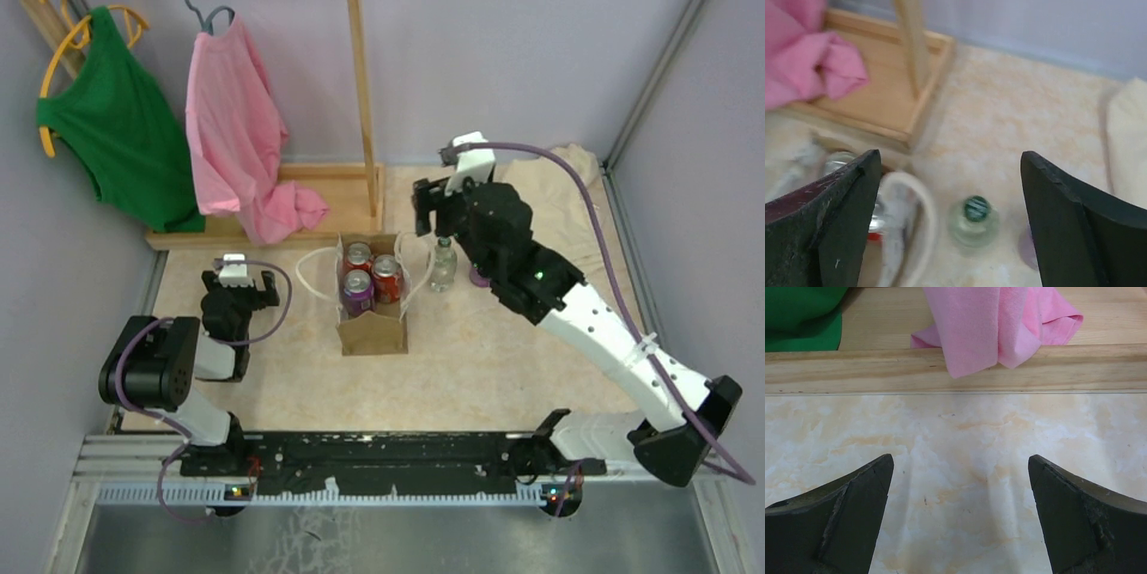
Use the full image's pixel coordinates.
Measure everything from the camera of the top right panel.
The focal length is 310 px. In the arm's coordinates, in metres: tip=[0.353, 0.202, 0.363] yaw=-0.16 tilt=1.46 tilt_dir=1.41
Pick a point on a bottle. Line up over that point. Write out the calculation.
Bottle: at (974, 224)
Where the gripper would land: (953, 264)
Error right in the picture ≈ 0.022 m
Error up in the picture ≈ 0.018 m
Picture right, in the arm's axes = (cos(yaw), sin(yaw)) = (cos(-0.16), sin(-0.16)) = (0.987, -0.159)
Picture up, in the arm's axes = (-sin(yaw), cos(yaw)) = (0.159, 0.987)
Move = error right * picture right + error up * picture up = 0.022 * (0.987, -0.159) + 0.018 * (0.159, 0.987) = (0.025, 0.014) m
Goal = tip + move = (0.353, 0.202) + (0.025, 0.014) = (0.378, 0.216) m
Length of the move = sqrt(0.025^2 + 0.014^2) = 0.029 m
Lined up before moving (within 0.02 m)? 0.029 >= 0.02, so no
